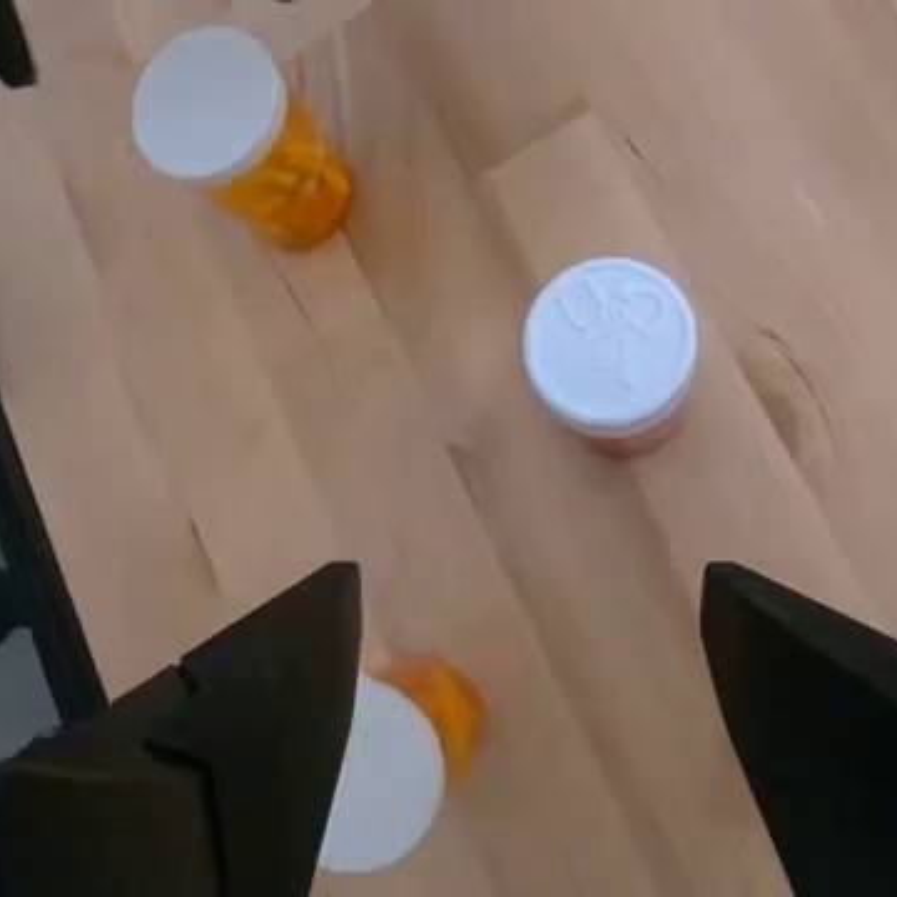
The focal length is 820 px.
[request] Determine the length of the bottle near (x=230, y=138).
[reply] Roughly 7.4 cm
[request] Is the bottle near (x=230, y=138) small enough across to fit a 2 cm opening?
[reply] Nope
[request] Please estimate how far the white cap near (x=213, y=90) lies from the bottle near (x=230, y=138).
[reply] Roughly 1.5 cm
